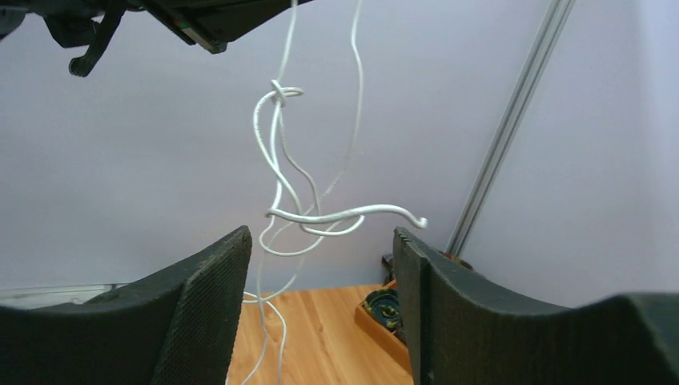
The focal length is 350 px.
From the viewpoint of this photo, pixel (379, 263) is 0.881 meters away.
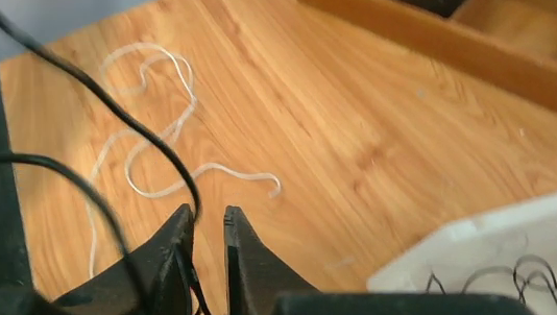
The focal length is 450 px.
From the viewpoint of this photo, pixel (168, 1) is 0.522 meters away.
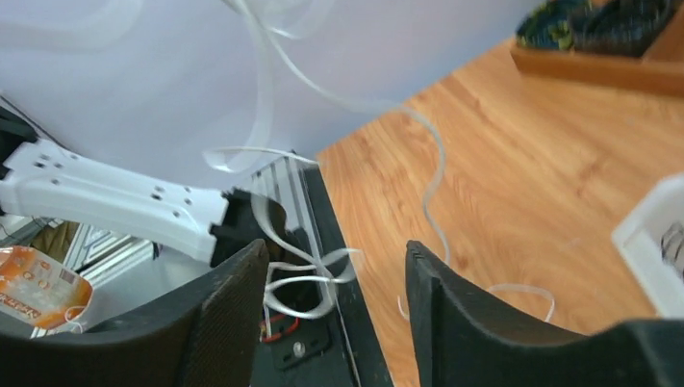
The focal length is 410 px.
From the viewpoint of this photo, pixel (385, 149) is 0.634 meters away.
